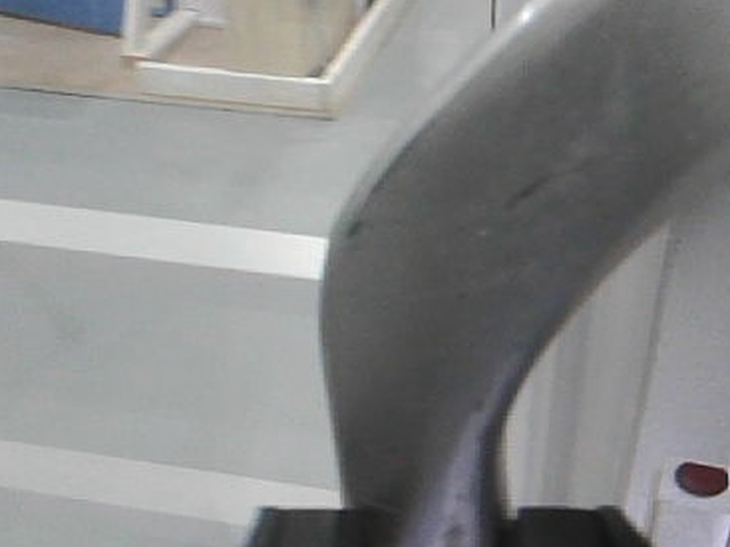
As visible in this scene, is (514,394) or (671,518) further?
(671,518)

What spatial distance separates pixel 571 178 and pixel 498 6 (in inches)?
6.10

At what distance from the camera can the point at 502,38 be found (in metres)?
0.079

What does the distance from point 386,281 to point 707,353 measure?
0.445ft

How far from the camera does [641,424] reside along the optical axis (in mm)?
217

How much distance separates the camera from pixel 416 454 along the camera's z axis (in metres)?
0.097

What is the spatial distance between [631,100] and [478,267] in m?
0.019

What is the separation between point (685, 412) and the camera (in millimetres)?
214

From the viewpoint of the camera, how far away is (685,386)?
0.211 metres

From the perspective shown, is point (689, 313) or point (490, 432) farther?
point (689, 313)

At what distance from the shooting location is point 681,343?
20.7 centimetres

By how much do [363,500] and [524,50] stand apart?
49 millimetres

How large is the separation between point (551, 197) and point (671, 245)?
13.0 cm

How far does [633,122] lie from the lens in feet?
0.250

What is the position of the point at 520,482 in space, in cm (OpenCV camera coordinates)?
(4.2, 5.6, 26.1)

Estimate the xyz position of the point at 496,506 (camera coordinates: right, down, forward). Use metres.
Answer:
(0.013, 0.024, 0.100)

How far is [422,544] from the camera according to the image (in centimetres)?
9.9

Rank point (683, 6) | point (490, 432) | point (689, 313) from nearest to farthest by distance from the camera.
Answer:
point (683, 6) < point (490, 432) < point (689, 313)

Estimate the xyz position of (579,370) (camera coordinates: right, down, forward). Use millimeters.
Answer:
(52, 24, 236)

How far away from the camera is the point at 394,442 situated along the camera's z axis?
0.319ft

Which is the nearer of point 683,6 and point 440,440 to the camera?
point 683,6

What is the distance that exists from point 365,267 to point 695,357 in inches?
5.36

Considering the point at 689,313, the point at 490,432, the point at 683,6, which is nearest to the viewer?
the point at 683,6
